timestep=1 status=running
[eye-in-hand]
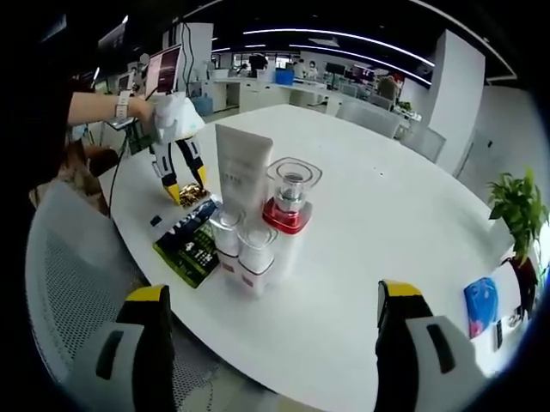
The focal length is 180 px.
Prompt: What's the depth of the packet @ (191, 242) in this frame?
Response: ~0.261 metres

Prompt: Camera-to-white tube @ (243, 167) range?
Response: ~0.145 metres

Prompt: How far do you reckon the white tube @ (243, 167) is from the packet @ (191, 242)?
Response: ~0.181 metres

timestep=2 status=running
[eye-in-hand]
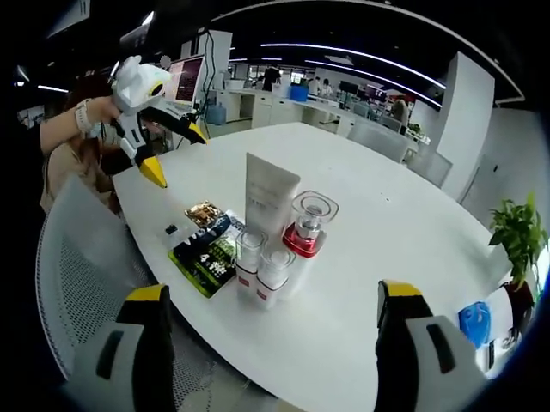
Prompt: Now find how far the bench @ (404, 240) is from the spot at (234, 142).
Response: ~0.689 metres

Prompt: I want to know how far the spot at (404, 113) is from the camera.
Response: ~2.766 metres

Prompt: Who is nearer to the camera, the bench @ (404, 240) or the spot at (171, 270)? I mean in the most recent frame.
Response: The spot at (171, 270)

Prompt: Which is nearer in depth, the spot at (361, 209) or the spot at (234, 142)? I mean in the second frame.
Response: The spot at (361, 209)

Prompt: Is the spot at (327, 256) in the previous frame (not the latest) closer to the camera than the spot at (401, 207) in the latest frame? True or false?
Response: True

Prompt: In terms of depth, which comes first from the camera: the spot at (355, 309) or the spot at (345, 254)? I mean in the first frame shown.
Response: The spot at (355, 309)

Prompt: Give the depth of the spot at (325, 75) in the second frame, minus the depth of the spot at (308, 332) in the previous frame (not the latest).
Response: 4.220 metres

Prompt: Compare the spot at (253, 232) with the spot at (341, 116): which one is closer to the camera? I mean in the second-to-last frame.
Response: The spot at (253, 232)

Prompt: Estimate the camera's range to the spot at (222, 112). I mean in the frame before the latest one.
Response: ~3.222 metres

